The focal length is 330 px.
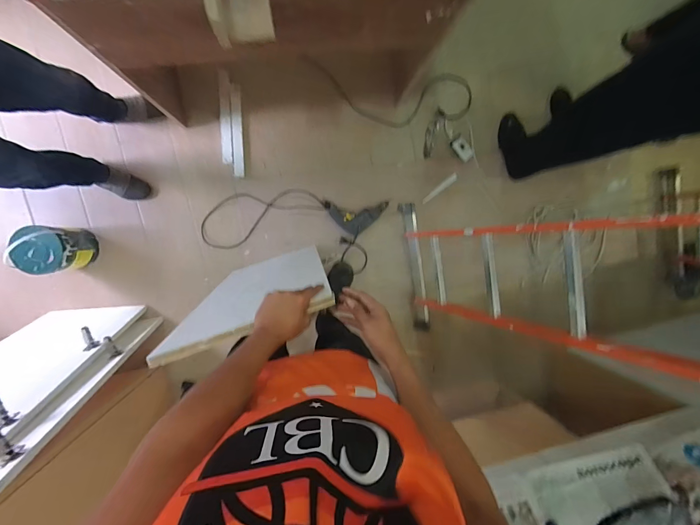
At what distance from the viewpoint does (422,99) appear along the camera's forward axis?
4.755ft

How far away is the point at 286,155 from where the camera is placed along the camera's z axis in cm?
139.7

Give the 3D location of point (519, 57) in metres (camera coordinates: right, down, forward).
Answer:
(0.843, -1.019, 1.629)

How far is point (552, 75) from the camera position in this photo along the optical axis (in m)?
1.550

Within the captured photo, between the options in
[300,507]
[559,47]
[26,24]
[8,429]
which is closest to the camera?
[300,507]

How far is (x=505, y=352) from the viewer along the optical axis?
1.413 m

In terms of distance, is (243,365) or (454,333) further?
(454,333)

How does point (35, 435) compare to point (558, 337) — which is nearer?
point (35, 435)

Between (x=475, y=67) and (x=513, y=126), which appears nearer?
(x=513, y=126)

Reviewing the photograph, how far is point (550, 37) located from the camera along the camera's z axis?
1.573 metres

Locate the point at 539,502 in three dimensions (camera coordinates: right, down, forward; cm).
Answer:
(43.5, 55.1, 74.9)

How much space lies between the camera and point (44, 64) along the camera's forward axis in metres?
0.856

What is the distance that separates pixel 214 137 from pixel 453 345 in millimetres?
1408

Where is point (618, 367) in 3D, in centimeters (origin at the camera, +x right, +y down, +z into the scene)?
(84.6, 33.2, 103.2)

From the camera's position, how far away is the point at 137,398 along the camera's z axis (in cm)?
121.4

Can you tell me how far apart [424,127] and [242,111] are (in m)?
0.789

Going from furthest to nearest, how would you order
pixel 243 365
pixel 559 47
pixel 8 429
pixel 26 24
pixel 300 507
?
pixel 559 47, pixel 26 24, pixel 8 429, pixel 243 365, pixel 300 507

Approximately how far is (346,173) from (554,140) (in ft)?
2.897

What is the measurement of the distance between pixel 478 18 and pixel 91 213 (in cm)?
205.4

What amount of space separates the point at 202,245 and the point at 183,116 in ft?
1.752

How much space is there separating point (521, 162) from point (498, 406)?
108.4cm

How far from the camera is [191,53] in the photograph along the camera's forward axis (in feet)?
2.953

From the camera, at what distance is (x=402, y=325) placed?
1526 mm
